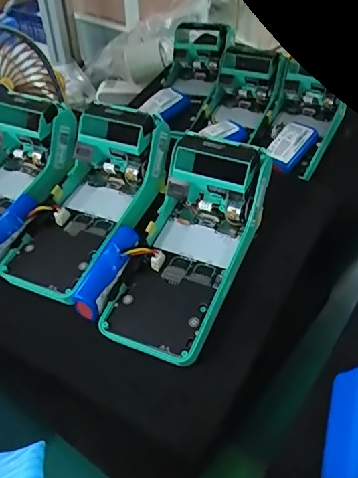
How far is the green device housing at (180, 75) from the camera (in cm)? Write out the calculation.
Endpoints: (227, 25), (165, 121)
Real span ≈ 14.2 cm
Span in pixels = √((227 − 165)² + (121 − 25)²) = 114 px
Focal length ≈ 450 px
Depth = focal length × real span ÷ span in pixels = 450 × 14.2 ÷ 114 = 56.1 cm
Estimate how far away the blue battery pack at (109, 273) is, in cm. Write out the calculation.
Endpoints: (130, 227), (82, 316)
Real span ≈ 7.5 cm
Span in pixels = √((130 − 82)² + (316 − 227)²) = 101 px
Depth = focal length × real span ÷ span in pixels = 450 × 7.5 ÷ 101 = 33.4 cm
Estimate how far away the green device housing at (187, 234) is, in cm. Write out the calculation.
Endpoints: (236, 141), (145, 353)
Real span ≈ 17.5 cm
Span in pixels = √((236 − 145)² + (353 − 141)²) = 231 px
Depth = focal length × real span ÷ span in pixels = 450 × 17.5 ÷ 231 = 34.1 cm
